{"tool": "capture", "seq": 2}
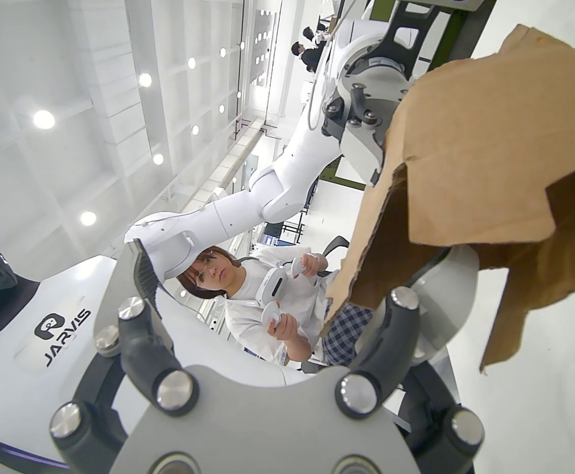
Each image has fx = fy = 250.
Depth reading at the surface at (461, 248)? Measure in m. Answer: About 0.09 m.
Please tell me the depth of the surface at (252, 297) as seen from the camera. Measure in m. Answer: About 0.93 m.
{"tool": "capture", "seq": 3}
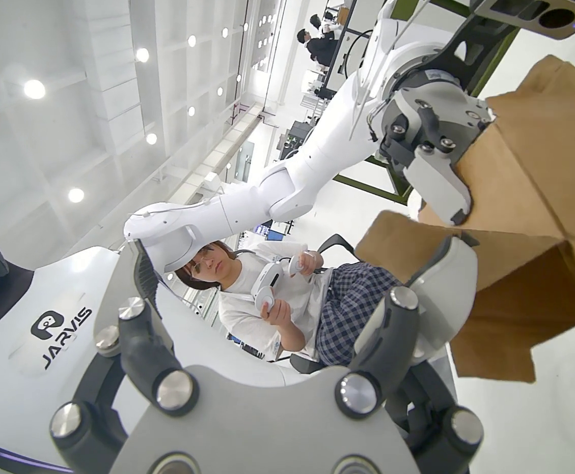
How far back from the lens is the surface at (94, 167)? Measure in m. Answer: About 3.78 m.
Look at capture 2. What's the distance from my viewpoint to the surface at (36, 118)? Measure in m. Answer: About 2.85 m.
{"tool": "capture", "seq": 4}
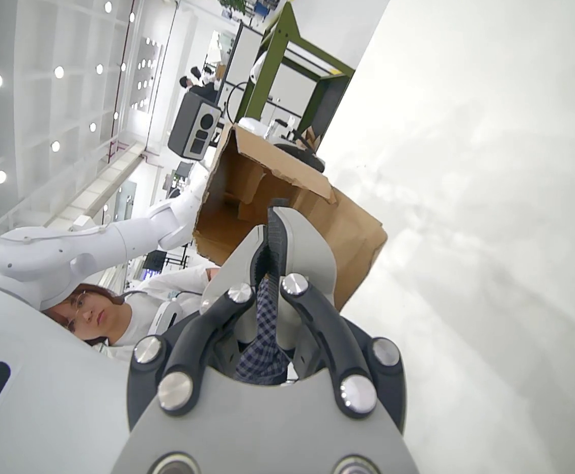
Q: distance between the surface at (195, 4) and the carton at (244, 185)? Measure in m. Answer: About 7.20 m.
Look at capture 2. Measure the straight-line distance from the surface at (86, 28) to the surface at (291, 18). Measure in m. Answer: About 4.37 m.
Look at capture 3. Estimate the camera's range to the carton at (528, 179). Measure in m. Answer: About 0.10 m.
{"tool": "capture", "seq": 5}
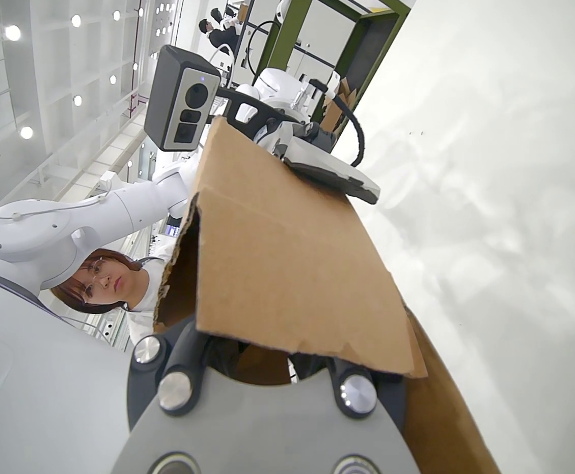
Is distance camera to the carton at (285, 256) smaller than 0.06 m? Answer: No.
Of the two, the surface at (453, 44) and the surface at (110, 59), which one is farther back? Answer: The surface at (110, 59).
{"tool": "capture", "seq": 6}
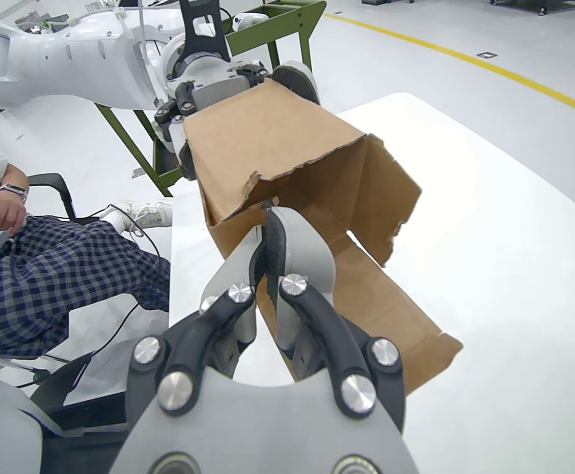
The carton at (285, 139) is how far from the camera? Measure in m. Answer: About 0.12 m.
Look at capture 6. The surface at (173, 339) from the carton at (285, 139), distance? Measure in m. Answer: About 0.10 m.
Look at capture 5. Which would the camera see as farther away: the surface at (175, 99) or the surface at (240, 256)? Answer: The surface at (175, 99).
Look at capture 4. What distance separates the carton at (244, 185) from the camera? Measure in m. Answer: About 0.21 m.
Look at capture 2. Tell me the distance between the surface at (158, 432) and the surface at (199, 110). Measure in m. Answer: About 6.21 m.
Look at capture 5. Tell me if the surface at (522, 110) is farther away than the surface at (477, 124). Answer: No.
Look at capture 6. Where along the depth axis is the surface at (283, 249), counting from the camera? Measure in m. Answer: About 0.10 m.
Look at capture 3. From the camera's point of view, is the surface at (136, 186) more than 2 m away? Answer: Yes.
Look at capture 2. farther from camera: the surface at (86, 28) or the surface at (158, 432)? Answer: The surface at (86, 28).
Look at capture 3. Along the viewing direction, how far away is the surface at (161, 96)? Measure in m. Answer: About 4.29 m.
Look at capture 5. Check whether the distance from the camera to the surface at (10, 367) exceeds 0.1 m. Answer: Yes.
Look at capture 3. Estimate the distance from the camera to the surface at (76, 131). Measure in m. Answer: About 3.40 m.
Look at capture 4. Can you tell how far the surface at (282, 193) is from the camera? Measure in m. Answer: About 0.22 m.
